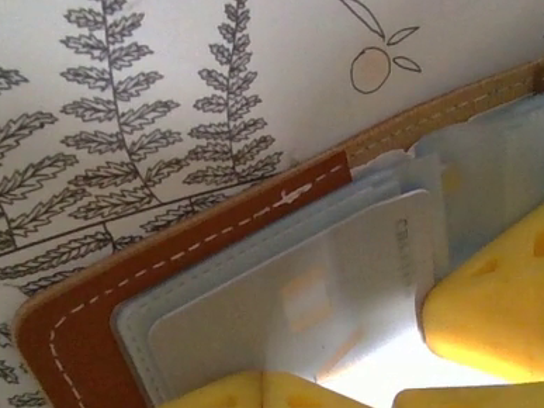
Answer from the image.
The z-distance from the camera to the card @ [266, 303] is 8.9 centimetres.
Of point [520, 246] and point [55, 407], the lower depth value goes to point [55, 407].
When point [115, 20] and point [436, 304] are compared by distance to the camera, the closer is point [115, 20].
